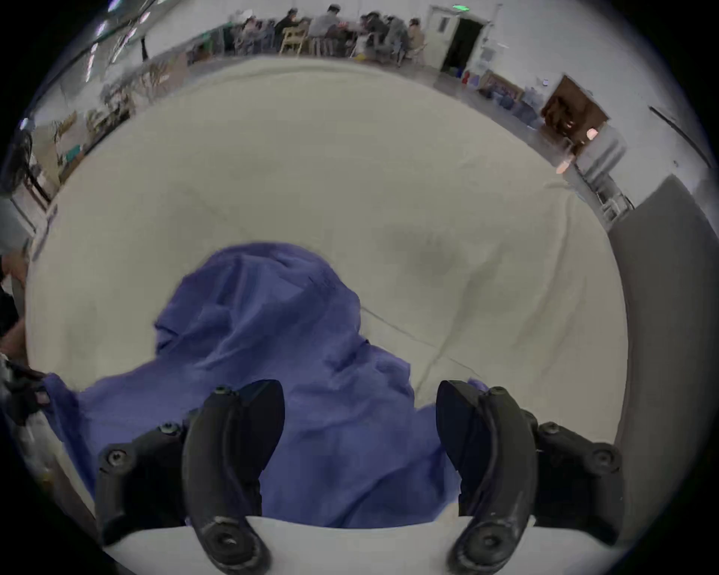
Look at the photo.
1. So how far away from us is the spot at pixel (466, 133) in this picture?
~43 cm
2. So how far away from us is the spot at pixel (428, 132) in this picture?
~42 cm
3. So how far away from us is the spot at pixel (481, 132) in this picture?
~44 cm
